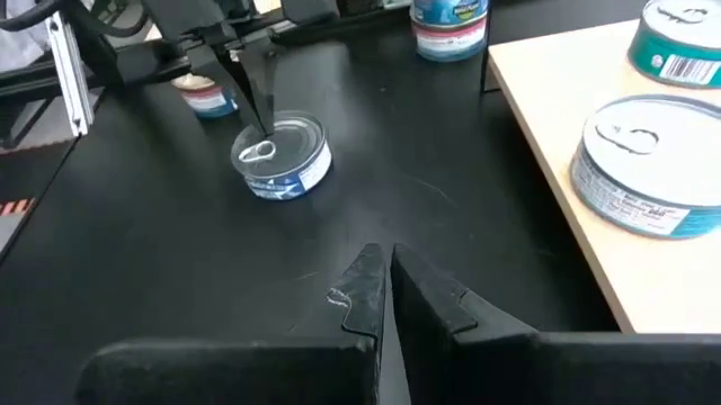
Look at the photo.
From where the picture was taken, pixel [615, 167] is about 7.6 in away.
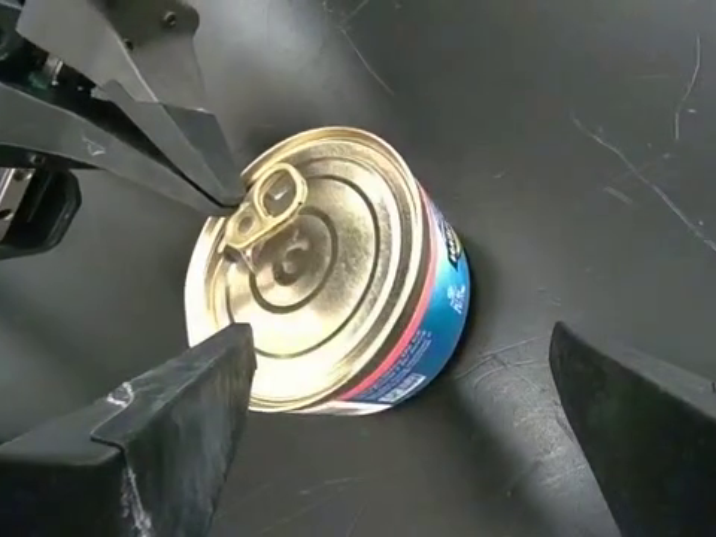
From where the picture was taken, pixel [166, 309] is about 8.9 in away.
